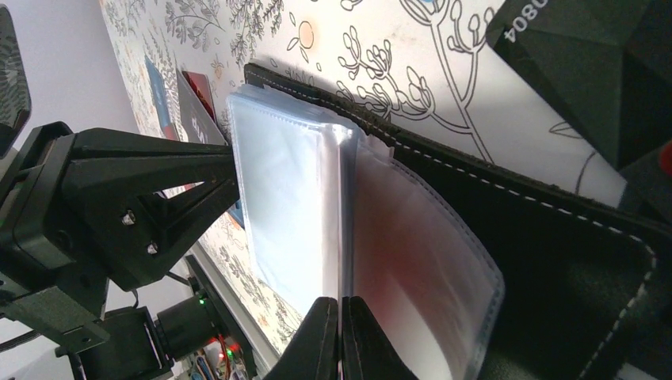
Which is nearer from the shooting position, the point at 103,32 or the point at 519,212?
the point at 519,212

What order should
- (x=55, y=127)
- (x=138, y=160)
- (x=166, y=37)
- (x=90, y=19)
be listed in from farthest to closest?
(x=90, y=19)
(x=166, y=37)
(x=55, y=127)
(x=138, y=160)

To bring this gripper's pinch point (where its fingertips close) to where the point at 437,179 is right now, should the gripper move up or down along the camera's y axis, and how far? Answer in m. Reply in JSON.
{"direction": "up", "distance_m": 0.037}

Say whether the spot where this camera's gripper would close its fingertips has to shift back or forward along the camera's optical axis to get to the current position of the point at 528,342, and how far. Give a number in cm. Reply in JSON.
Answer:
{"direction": "back", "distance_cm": 2.0}

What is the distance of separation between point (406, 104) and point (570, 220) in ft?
0.15

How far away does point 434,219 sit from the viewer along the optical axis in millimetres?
86

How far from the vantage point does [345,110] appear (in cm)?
10.8

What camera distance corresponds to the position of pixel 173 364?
1.244ft

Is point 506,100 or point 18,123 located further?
point 18,123

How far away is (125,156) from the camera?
0.16 metres

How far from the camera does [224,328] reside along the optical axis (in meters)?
0.40

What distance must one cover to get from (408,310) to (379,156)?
0.159 ft

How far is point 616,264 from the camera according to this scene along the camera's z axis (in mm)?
58

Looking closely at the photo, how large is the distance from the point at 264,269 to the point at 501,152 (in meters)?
0.13

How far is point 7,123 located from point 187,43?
12.2 centimetres

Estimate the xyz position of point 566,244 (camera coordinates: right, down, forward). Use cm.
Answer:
(4.3, 1.0, 6.3)

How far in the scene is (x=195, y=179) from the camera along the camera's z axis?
0.517ft

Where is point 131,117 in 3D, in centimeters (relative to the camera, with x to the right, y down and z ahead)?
(-33.9, -12.4, 55.5)

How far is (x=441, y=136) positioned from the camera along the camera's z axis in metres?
0.09

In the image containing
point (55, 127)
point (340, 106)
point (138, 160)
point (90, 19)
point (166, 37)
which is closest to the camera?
point (340, 106)

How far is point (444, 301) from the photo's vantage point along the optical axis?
0.09 meters

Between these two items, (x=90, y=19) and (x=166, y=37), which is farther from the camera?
(x=90, y=19)

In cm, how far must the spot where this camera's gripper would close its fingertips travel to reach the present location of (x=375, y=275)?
2.0

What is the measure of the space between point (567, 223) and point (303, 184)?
78 millimetres

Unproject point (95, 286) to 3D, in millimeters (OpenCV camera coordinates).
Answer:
(-104, 40, 144)

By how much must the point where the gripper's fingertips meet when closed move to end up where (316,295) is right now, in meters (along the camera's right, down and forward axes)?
(-0.010, 0.008, 0.044)

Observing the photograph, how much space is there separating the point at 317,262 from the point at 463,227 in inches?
2.54
